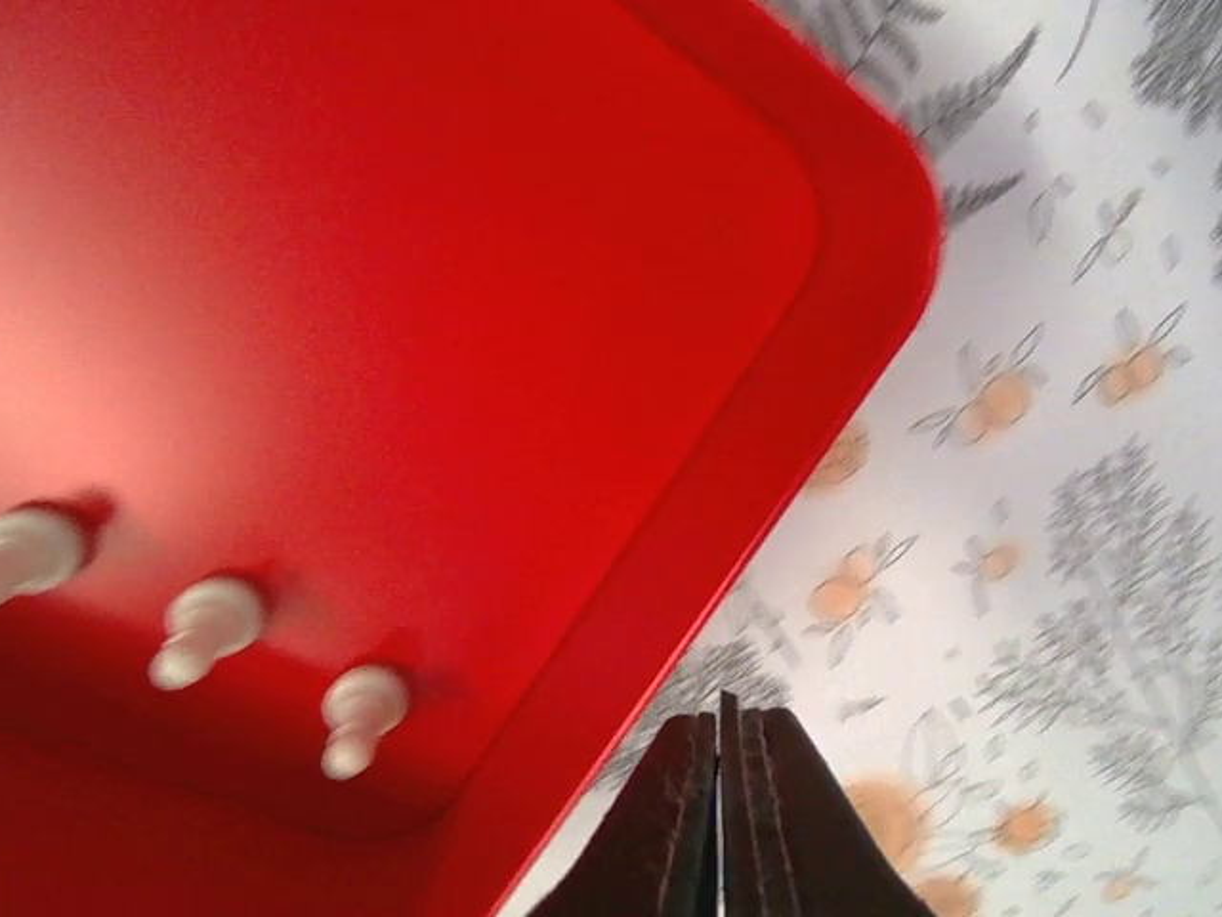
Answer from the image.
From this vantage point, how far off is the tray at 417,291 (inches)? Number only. 6.0
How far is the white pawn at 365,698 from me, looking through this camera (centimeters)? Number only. 17.1
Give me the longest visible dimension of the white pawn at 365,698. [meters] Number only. 0.022
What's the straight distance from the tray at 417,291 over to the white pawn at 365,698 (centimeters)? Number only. 8.5
